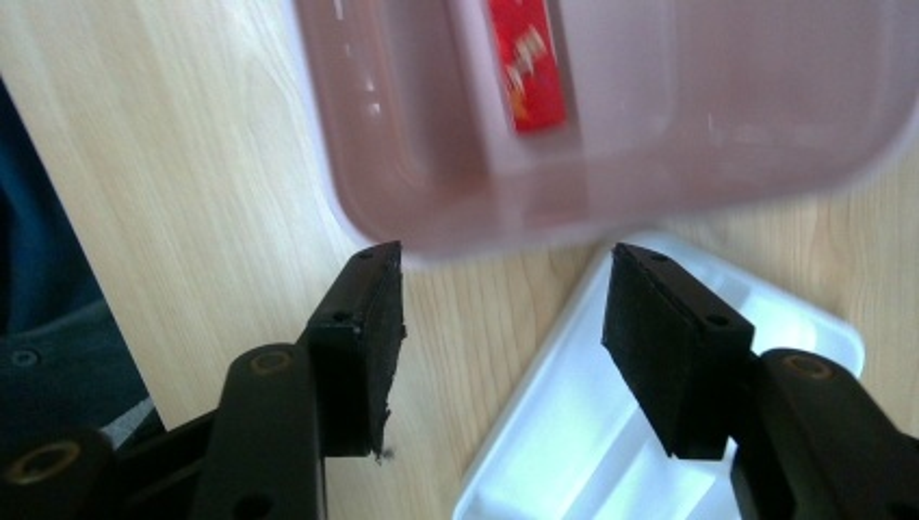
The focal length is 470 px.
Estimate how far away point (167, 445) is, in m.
0.063
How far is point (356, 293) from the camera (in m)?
0.080
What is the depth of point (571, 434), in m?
0.296
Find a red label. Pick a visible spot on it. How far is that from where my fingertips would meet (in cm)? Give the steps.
Where the fingertips would meet: pixel (496, 287), depth ≈ 11.2 cm
Red label: pixel (525, 92), depth ≈ 19.9 cm
Ahead = object depth − fingertip depth = 19.9 − 11.2 = 8.7 cm
Right of the fingertips ≈ 1.9 cm
Down from the fingertips ≈ -7.8 cm
Total distance = √(ahead² + right² + down²) = √(8.7² + 1.9² + (-7.8)²) = 11.8 cm
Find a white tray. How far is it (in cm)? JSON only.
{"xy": [573, 462], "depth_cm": 30.1}
